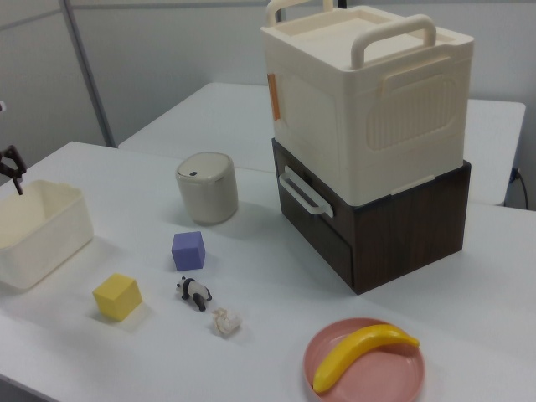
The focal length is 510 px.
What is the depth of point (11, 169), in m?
1.081
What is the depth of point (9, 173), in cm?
106.4
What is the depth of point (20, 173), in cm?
107.7
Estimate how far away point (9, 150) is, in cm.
104.6
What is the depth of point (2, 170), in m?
1.052
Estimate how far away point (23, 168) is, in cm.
107.0
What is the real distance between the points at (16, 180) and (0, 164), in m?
0.046
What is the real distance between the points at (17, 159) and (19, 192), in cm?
7.4
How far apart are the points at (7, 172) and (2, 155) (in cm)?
3.6
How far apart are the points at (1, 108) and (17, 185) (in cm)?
16.2
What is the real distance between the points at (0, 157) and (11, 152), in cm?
2.5
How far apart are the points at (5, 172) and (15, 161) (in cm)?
3.2
